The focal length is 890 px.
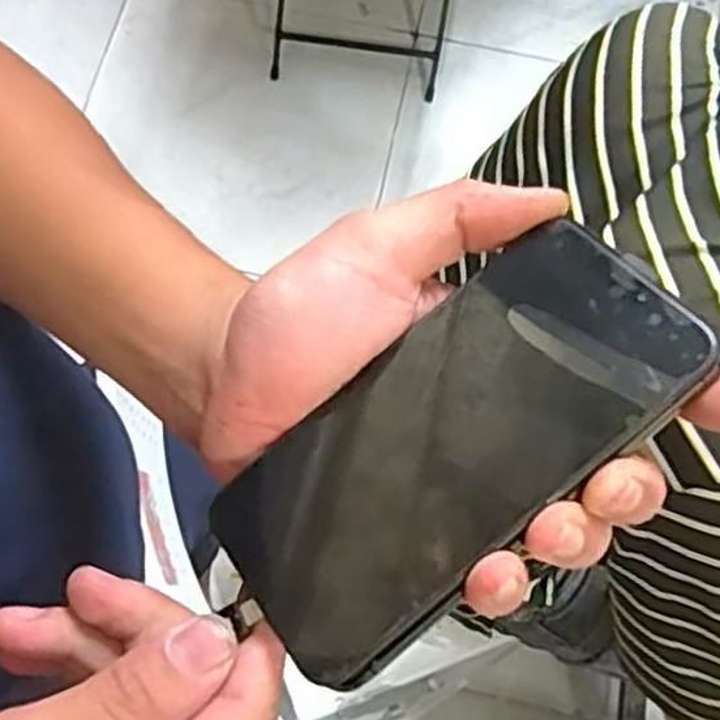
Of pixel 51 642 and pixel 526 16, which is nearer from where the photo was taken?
pixel 51 642

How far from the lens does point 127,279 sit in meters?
0.306

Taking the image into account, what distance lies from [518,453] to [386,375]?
0.152 ft

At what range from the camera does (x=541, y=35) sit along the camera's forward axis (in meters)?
1.734

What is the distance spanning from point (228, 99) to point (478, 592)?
1544 millimetres

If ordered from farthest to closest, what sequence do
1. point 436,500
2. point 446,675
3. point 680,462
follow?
point 446,675
point 680,462
point 436,500

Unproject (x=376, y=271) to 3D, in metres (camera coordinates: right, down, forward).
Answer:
(0.004, -0.027, 0.266)

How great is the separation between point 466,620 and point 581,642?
11.6 centimetres

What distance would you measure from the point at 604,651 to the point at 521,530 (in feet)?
2.452

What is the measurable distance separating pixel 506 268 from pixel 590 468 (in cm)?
6.8

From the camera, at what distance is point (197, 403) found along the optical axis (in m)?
0.287

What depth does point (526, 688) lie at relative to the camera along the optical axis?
137.6 cm

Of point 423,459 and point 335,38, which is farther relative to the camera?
point 335,38

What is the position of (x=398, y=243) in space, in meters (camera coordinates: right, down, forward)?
(0.011, -0.036, 0.270)

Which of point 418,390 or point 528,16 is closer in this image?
point 418,390

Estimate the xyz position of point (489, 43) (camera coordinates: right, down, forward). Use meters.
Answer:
(0.250, -0.619, 1.737)

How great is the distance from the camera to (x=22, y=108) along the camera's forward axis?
13.79 inches

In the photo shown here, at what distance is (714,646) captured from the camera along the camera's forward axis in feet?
1.853

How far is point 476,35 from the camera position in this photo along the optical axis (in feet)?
5.720

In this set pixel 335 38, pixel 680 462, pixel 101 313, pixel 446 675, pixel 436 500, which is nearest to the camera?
pixel 436 500

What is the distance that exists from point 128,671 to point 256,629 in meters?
0.037

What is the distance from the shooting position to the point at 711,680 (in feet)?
1.915

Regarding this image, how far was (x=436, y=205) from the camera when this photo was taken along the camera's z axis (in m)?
0.272
